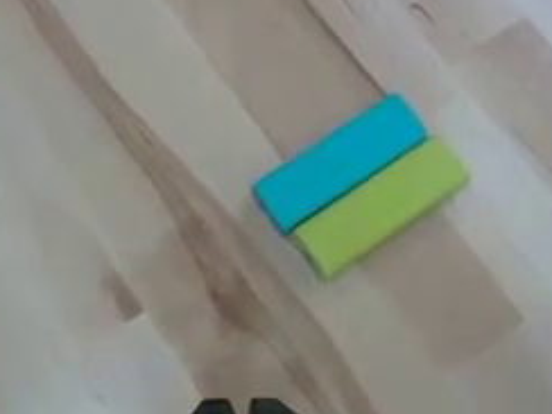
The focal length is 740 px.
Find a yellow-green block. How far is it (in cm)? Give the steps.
Position in the image: (426, 177)
Endpoints: (308, 256), (456, 156)
Apparent size = √((456 - 308)² + (256 - 156)²) = 179 px
Actual size ≈ 7.7 cm
Depth = focal length · actual size / apparent size = 740 · 7.7 / 179 = 31.8 cm
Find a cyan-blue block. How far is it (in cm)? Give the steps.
Position in the image: (385, 132)
Endpoints: (267, 211), (413, 111)
Apparent size = √((413 - 267)² + (211 - 111)²) = 177 px
Actual size ≈ 7.7 cm
Depth = focal length · actual size / apparent size = 740 · 7.7 / 177 = 32.2 cm
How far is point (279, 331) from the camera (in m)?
0.316
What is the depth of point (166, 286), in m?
0.322
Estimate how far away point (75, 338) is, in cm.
32.0
